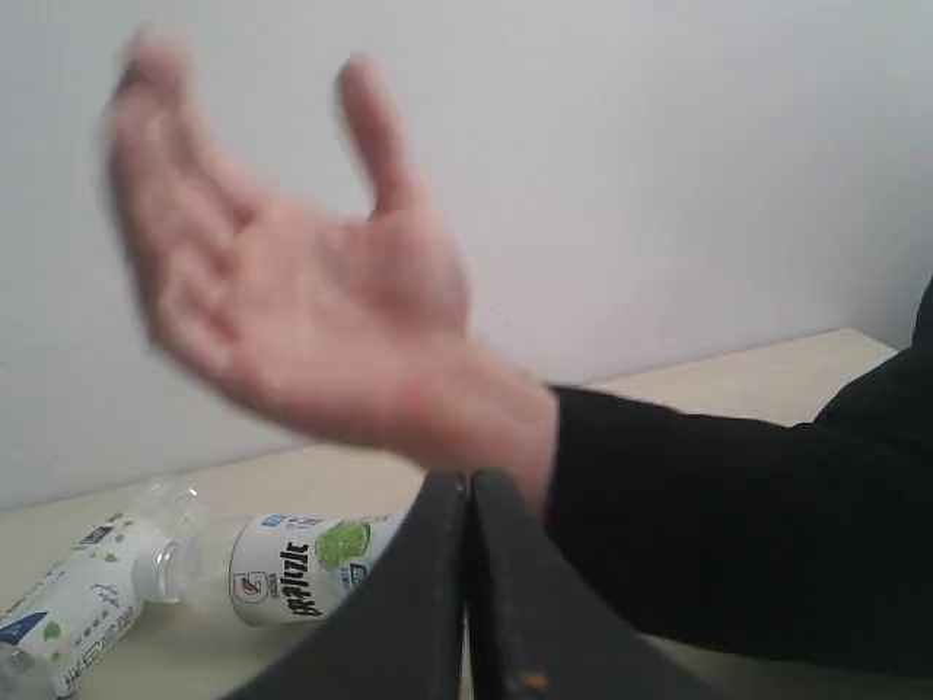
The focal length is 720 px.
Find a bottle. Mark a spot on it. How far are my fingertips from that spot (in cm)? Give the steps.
Where the fingertips would meet: pixel (473, 523), depth ≈ 12.0 cm
Bottle: pixel (82, 605), depth ≈ 40.1 cm
Forward = object depth - fingertip depth = 40.1 - 12.0 = 28.1 cm
Right of the fingertips ≈ -21.3 cm
Down from the fingertips ≈ 12.4 cm
Distance = √(forward² + right² + down²) = √(28.1² + (-21.3)² + 12.4²) = 37.4 cm
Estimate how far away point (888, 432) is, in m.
0.292
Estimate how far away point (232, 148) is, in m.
0.584
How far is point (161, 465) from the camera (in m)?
0.709
